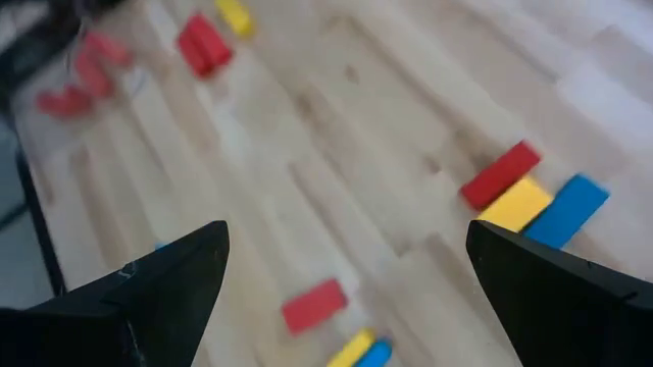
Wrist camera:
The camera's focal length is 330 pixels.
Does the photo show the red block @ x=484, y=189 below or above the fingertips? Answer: Above.
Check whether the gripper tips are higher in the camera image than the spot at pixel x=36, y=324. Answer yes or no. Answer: Yes.
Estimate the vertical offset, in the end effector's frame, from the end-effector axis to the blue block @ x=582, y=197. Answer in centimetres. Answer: 5.7 centimetres down.
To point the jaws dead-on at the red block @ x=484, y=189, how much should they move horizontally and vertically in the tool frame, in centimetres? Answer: 13.7 centimetres to the right and 6.0 centimetres down.
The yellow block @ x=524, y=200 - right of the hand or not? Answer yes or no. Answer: Yes.
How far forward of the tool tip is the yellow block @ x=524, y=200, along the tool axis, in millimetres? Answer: ~162 millimetres.
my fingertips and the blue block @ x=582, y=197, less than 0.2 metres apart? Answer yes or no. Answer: No.
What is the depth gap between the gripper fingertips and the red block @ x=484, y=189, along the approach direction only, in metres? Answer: ~0.190 metres.
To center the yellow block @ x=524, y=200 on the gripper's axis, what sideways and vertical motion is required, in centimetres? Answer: 15.9 centimetres to the right and 5.9 centimetres down.
